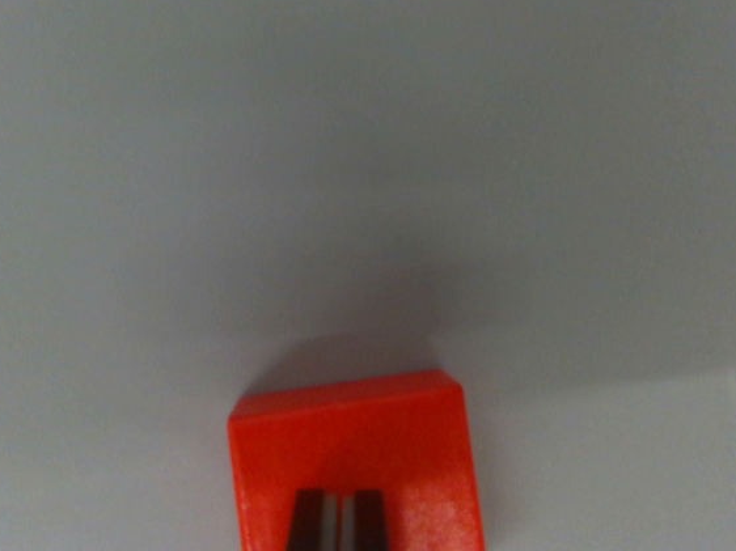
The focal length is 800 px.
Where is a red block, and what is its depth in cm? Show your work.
Position in the image: (390, 433)
Endpoints: (236, 490), (470, 458)
Size in pixels = sqrt((470 - 236)^2 + (490 - 458)^2) = 236 px
Physical size ≈ 4.4 cm
Depth = focal length * physical size / size in pixels = 800 * 4.4 / 236 = 14.9 cm
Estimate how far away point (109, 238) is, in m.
0.165
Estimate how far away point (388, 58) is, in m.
0.168
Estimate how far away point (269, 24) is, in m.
0.167
